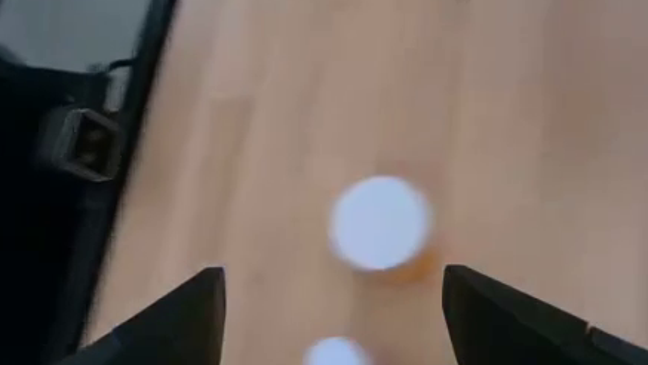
1. Give me the range from the camera to the spot at pixel <368, 177>.
[A] 610 millimeters
[B] 300 millimeters
[C] 1243 millimeters
[B]
2. Seen from the camera, which is farther off, the spot at pixel <304, 230> or the spot at pixel <171, 344>?
[A] the spot at pixel <304, 230>
[B] the spot at pixel <171, 344>
[A]
3. distance camera the spot at pixel <501, 156>
[A] 279 millimeters
[B] 492 millimeters
[A]
